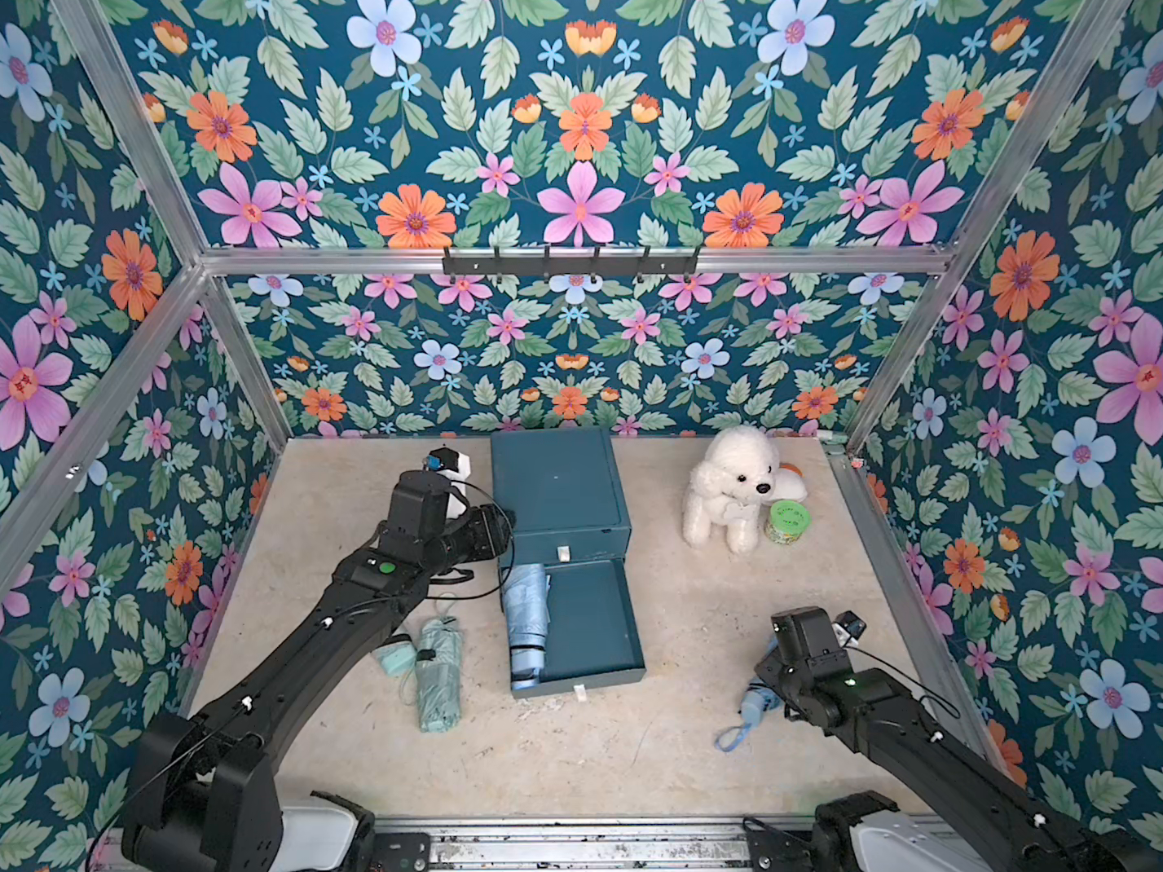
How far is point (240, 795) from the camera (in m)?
0.400
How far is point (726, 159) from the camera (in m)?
0.846
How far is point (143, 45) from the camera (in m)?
0.743
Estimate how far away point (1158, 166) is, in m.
0.656
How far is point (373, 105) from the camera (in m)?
0.784
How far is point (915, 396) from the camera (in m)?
1.075
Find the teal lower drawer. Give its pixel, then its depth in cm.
(593, 636), 87.7 cm
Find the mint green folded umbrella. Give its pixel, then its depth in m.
(439, 642), 0.888 m
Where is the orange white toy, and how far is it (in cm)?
(790, 485), 109.3 cm
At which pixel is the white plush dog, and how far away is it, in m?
(726, 489), 0.961 m
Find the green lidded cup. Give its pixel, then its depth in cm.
(786, 521), 104.0 cm
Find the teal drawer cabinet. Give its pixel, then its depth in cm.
(564, 492), 85.8 cm
